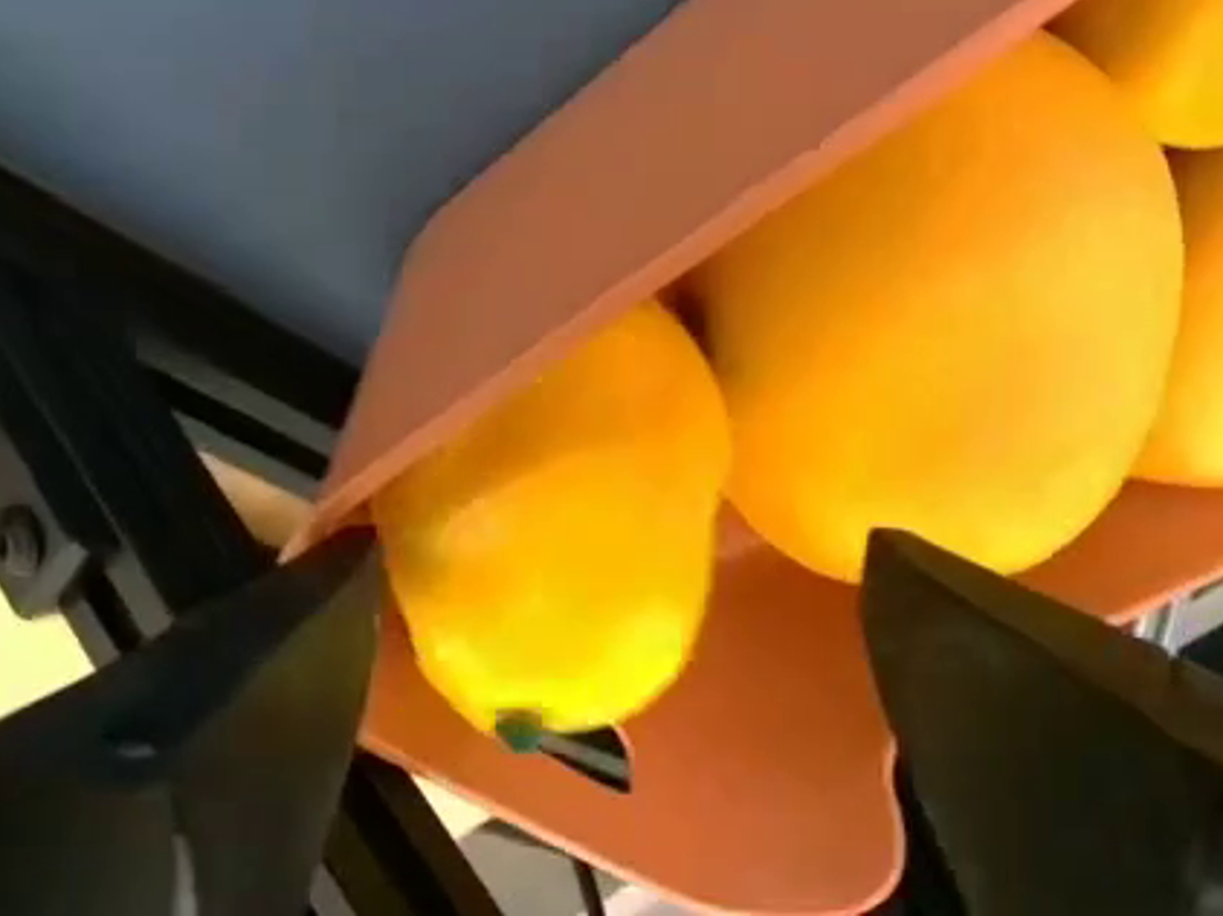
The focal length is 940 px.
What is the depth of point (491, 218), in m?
0.13
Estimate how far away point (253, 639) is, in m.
0.07
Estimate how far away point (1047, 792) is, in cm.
6.2
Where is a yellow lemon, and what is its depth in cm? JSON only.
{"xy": [546, 546], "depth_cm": 10.8}
